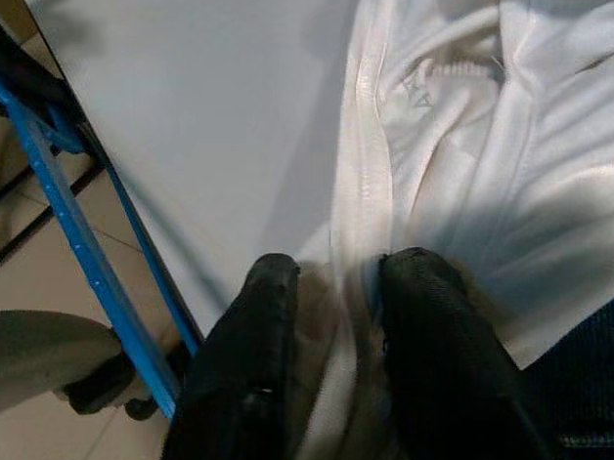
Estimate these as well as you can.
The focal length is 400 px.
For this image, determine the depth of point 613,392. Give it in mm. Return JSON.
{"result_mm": 86}
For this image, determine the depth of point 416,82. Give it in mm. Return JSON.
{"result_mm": 142}
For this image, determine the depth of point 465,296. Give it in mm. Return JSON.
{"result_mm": 75}
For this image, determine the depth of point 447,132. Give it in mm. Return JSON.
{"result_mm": 120}
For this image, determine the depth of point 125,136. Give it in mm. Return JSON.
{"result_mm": 171}
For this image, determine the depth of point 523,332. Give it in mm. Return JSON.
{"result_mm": 85}
